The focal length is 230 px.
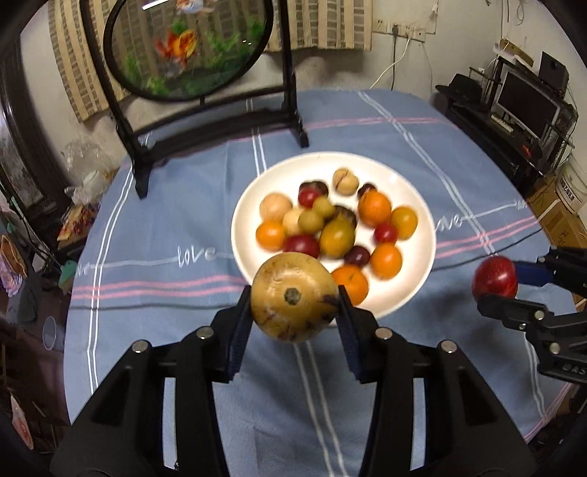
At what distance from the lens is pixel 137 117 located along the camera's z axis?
82.5 centimetres

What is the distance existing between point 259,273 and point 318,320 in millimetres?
37

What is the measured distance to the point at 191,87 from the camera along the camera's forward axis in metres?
0.315

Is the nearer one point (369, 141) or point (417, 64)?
point (369, 141)

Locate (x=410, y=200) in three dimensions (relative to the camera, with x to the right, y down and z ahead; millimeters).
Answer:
(165, -45, 284)

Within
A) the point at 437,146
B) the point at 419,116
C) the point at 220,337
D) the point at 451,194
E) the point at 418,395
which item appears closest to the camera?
the point at 220,337

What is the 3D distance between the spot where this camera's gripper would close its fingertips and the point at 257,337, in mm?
123

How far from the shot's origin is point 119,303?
0.236 metres

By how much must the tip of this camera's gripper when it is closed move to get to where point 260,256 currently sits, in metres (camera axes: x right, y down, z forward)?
(-0.038, -0.006, 0.133)

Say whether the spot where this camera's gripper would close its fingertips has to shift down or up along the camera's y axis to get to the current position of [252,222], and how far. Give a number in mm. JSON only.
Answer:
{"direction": "up", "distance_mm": 48}

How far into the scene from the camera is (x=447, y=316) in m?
0.211

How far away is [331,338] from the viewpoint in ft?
0.714

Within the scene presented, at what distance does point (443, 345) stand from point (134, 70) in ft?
1.628

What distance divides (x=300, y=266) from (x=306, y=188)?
0.188 m

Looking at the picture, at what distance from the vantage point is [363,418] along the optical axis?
0.159m

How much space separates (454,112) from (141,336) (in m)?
1.468

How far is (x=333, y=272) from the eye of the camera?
0.223 metres

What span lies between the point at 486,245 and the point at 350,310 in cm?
31.5

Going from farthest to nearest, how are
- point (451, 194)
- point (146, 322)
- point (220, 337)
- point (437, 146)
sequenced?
point (437, 146), point (451, 194), point (146, 322), point (220, 337)

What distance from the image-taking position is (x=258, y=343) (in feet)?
0.707

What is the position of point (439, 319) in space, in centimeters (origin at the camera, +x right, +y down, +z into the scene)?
(17.3, 10.2, 21.1)

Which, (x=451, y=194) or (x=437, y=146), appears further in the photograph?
(x=437, y=146)

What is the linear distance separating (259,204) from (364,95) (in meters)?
0.466

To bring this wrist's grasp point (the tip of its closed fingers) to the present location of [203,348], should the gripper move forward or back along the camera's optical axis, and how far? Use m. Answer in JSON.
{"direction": "back", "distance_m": 0.063}

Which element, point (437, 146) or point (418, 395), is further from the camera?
point (437, 146)

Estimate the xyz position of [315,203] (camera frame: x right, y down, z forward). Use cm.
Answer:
(2.5, -3.4, 25.5)

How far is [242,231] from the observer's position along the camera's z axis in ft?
0.891
